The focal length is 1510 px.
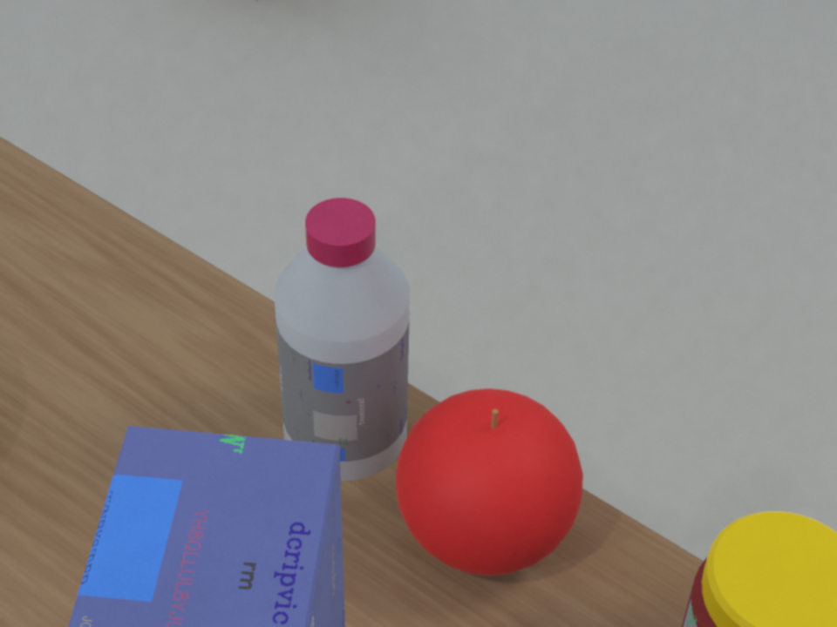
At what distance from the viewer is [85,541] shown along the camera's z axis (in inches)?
27.39

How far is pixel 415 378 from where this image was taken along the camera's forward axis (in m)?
1.845

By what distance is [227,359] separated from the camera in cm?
77.5

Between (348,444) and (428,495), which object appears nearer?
(428,495)

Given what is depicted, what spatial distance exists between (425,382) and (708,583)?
132.2 centimetres

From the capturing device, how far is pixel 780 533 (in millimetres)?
533

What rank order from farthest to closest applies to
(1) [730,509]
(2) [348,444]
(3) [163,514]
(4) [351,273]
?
(1) [730,509]
(2) [348,444]
(4) [351,273]
(3) [163,514]

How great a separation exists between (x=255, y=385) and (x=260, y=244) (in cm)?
125.3

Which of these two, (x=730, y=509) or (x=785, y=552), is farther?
(x=730, y=509)

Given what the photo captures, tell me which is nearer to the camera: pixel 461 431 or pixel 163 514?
pixel 163 514

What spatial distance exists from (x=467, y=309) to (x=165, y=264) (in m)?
1.124

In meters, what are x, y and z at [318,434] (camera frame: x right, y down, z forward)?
(-0.046, 0.056, 0.700)

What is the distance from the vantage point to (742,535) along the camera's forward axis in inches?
20.94

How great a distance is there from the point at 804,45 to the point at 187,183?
977mm

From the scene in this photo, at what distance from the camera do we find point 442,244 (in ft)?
6.593

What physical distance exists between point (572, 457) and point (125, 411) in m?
0.232

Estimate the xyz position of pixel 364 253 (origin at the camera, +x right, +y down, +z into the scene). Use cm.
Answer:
(-2.3, -2.5, 64.0)

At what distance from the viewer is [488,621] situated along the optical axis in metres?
0.670

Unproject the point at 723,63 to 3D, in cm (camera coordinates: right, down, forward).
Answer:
(46.4, -38.2, 229.7)

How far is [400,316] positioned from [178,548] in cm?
30.2

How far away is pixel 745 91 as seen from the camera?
2.251 meters

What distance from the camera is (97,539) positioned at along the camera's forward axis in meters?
0.371

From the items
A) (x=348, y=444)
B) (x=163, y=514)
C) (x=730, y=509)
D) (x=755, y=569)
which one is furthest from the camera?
(x=730, y=509)
